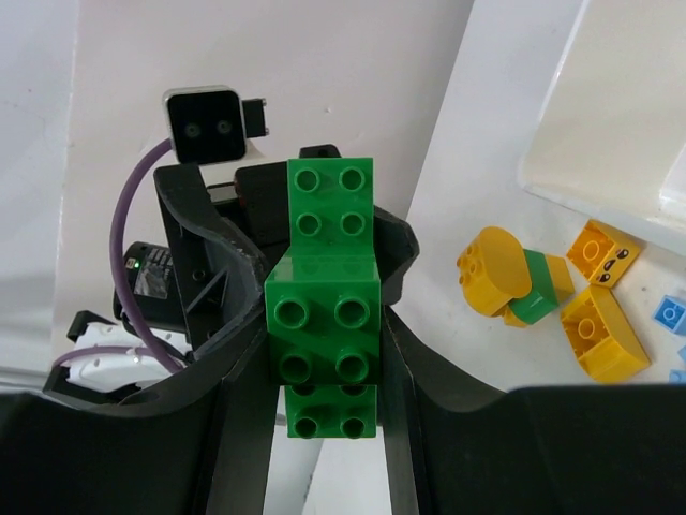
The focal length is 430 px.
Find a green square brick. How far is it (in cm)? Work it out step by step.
Position in the image: (319, 412)
Opposite edges: (286, 412), (375, 412)
Span in pixels = 375 - 286 = 89 px
Physical span ≈ 2.9 cm
Distance = focal length * physical span / span in pixels = 430 * 2.9 / 89 = 14.0 cm
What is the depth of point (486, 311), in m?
0.309
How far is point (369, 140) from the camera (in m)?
0.733
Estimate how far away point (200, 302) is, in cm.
19.0
